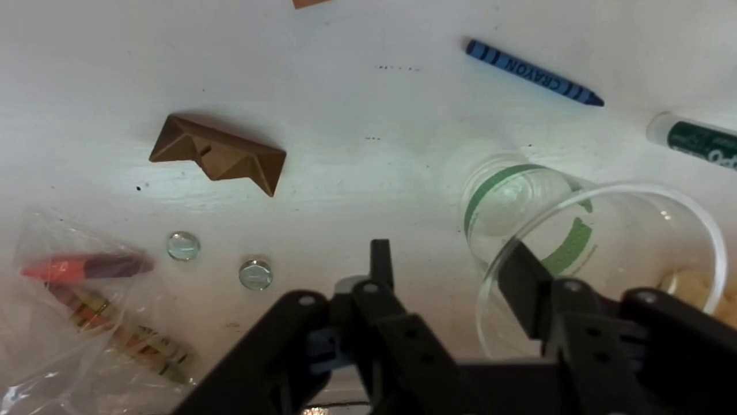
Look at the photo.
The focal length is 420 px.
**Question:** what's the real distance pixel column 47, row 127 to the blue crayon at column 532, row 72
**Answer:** 0.254 meters.

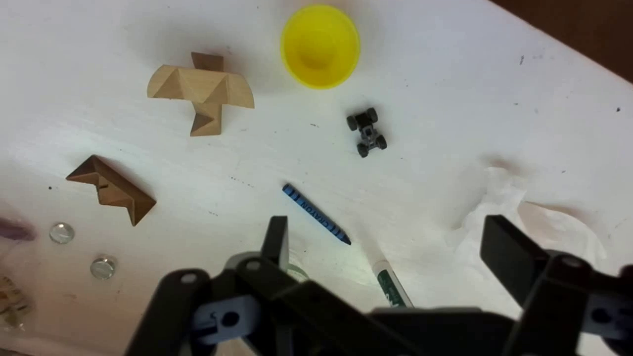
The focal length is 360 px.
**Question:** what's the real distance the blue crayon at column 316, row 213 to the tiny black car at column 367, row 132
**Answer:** 0.085 meters.

